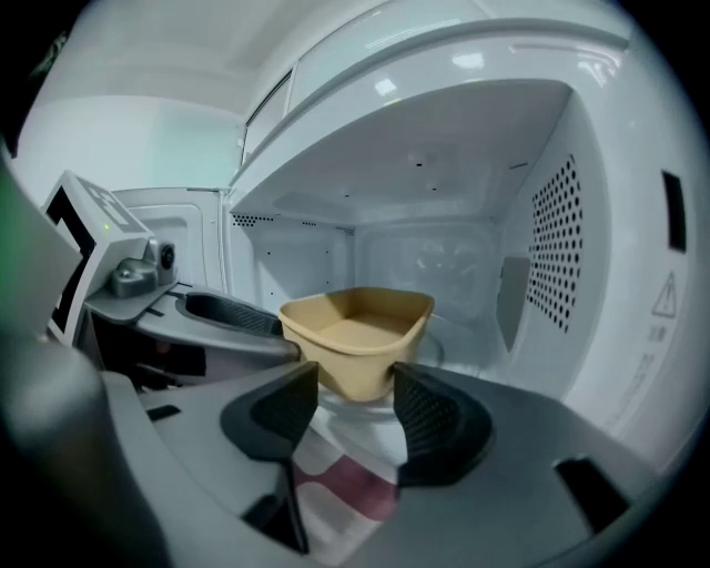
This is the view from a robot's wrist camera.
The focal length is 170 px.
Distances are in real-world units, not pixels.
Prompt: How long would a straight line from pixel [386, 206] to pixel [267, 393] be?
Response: 26.8 cm

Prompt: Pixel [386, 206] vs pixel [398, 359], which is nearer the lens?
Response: pixel [398, 359]

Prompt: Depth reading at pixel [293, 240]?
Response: 26.6 cm

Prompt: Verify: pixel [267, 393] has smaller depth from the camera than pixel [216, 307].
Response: yes

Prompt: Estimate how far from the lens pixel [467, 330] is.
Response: 23.1 cm

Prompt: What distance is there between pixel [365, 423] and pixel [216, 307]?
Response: 15.6 cm

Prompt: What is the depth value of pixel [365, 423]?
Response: 10.5 cm

